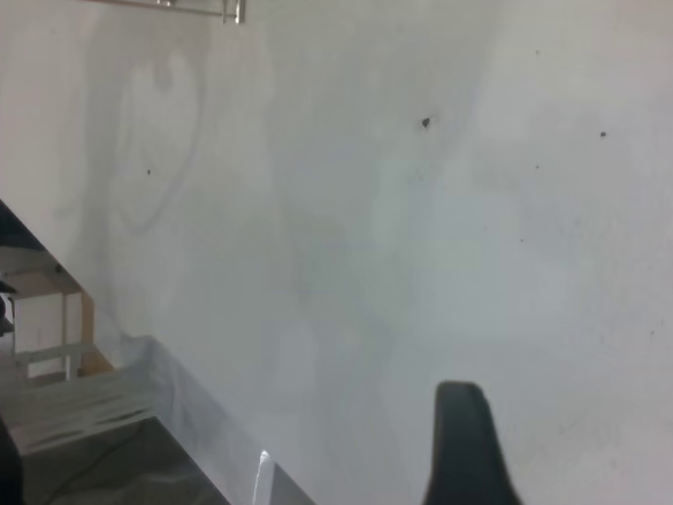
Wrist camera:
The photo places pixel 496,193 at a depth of 29.1 cm.
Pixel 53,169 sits 69.8 cm from the camera.
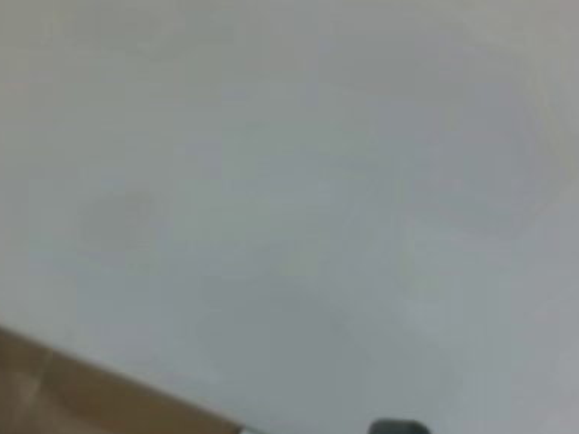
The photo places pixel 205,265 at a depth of 41.5 cm.
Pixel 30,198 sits 40.9 cm from the camera.
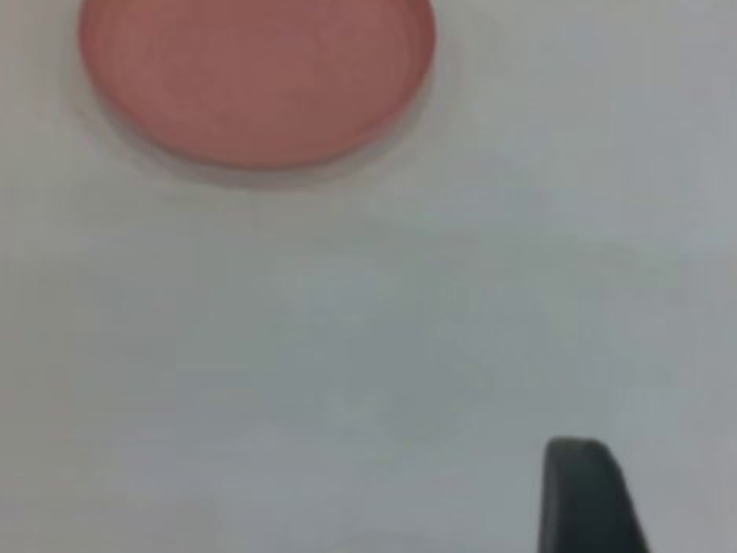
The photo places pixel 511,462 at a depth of 45.3 cm.
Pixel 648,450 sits 46.1 cm from the camera.
